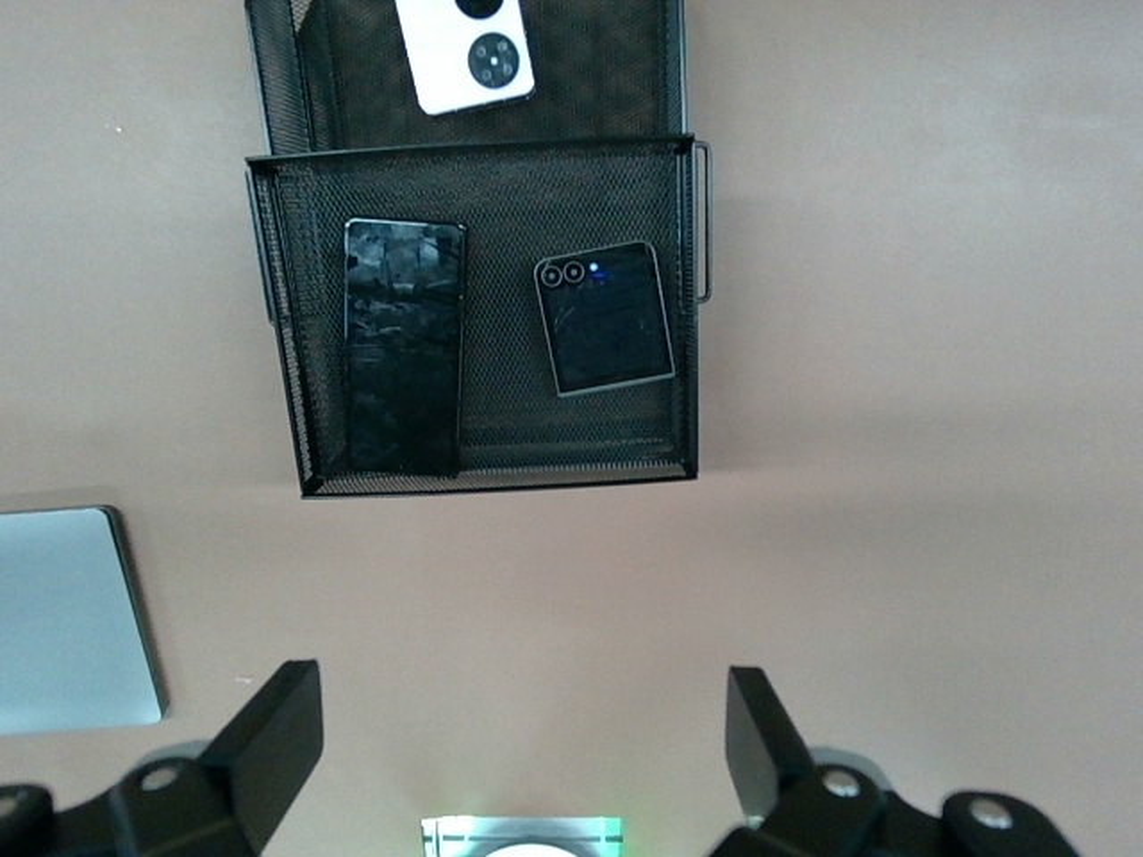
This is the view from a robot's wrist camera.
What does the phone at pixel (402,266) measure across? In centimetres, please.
7.1

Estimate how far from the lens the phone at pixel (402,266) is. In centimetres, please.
40.3

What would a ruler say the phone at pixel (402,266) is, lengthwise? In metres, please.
0.151

